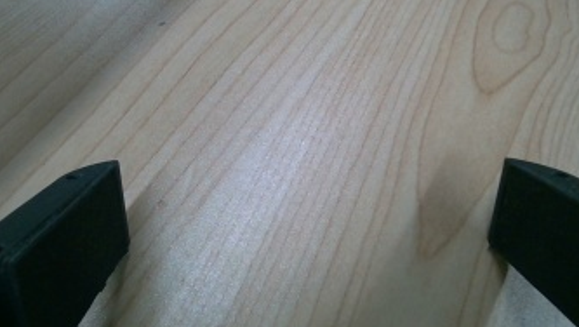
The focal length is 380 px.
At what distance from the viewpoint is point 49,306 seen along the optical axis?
6.0cm

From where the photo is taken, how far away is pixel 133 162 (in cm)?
11.8

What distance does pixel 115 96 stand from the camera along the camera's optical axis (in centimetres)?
12.9

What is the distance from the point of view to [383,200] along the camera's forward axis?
0.397ft

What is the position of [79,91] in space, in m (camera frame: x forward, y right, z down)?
(0.129, -0.075, -0.026)

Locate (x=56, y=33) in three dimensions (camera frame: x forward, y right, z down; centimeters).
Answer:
(13.9, -9.0, -5.0)

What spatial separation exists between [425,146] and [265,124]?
5.5cm

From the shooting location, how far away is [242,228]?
0.114 m

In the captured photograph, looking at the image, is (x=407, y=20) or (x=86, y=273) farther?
(x=407, y=20)

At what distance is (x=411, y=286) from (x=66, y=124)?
12.2cm

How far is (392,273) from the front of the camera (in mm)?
112

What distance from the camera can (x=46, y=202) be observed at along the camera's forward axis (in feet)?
0.214

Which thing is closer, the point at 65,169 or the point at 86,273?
the point at 86,273

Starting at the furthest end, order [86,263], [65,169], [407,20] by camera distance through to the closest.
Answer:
[407,20]
[65,169]
[86,263]

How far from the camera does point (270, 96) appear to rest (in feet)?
0.439

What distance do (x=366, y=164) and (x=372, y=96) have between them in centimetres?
2.7

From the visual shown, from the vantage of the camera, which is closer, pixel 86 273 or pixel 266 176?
pixel 86 273

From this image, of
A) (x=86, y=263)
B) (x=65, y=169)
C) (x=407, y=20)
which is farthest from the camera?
(x=407, y=20)

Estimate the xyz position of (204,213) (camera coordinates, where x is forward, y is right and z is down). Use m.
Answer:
(0.115, -0.026, 0.015)

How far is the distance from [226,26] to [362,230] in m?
0.092

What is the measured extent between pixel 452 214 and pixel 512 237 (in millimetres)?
28

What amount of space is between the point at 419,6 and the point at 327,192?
3.62 inches

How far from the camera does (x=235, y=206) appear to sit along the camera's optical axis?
0.384 feet
